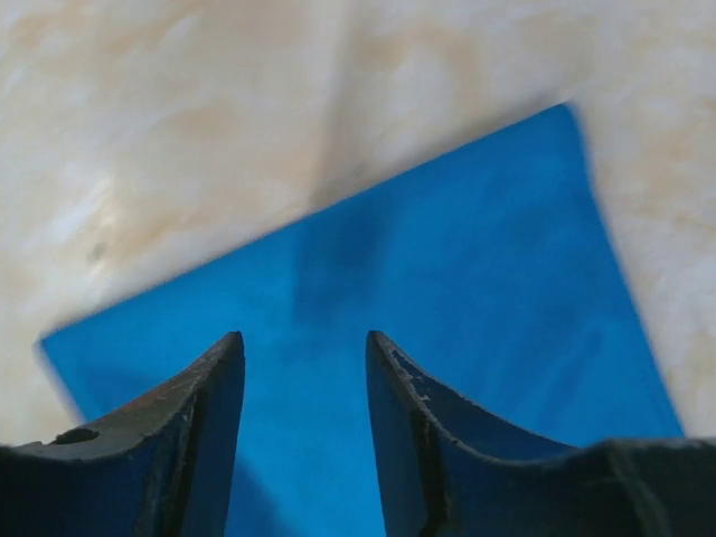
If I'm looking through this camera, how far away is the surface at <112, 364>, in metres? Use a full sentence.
The surface at <112, 364> lies at roughly 0.224 m from the camera.

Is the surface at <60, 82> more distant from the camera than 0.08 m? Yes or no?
yes

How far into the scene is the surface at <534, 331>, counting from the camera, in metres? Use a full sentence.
The camera sees the surface at <534, 331> at a depth of 0.217 m.

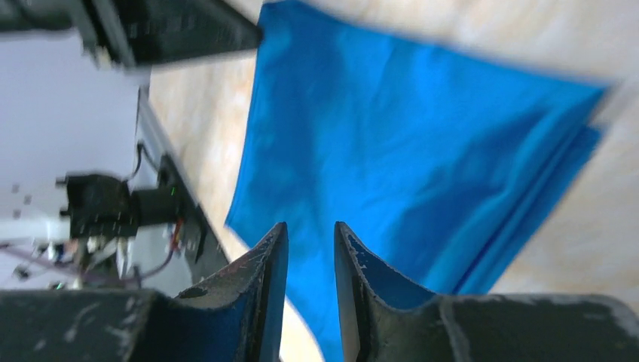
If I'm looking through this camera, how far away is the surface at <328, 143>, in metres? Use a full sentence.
The surface at <328, 143> lies at roughly 0.246 m from the camera.

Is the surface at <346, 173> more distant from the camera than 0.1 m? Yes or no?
yes

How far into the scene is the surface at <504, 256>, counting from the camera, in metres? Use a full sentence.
The camera sees the surface at <504, 256> at a depth of 0.156 m.

